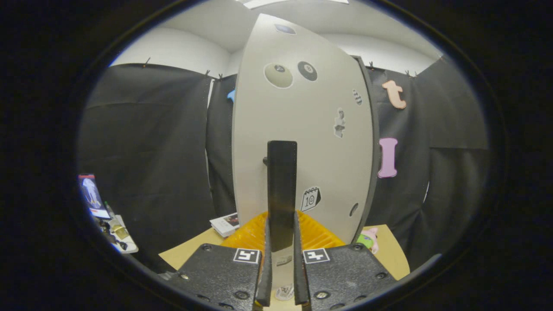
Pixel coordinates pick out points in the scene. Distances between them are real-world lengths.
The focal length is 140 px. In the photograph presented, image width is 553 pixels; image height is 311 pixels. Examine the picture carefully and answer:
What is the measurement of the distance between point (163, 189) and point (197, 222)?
476 millimetres

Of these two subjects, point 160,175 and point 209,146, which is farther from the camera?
point 209,146

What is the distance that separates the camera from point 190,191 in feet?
3.374

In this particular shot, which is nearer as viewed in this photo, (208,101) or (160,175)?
(160,175)

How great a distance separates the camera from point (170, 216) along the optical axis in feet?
2.741

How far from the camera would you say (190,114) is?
1.009 m

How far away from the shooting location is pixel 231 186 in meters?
1.134

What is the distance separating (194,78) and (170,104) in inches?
15.67

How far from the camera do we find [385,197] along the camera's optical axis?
76.3 centimetres

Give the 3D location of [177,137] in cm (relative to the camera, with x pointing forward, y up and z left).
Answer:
(93.8, 22.6, 86.3)

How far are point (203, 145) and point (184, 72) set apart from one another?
907 mm

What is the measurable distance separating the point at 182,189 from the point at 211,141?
0.551 m

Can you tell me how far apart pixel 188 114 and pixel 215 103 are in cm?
28.0

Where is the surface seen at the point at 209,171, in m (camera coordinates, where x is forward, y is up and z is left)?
(1.171, -0.105, 0.654)

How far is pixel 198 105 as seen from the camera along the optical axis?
1059mm

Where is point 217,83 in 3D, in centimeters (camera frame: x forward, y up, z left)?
(106.7, 85.8, 61.3)

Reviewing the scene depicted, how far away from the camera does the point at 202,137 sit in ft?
3.681

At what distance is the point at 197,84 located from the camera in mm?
1001

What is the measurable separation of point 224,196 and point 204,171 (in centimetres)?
31.8

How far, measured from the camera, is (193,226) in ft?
3.272
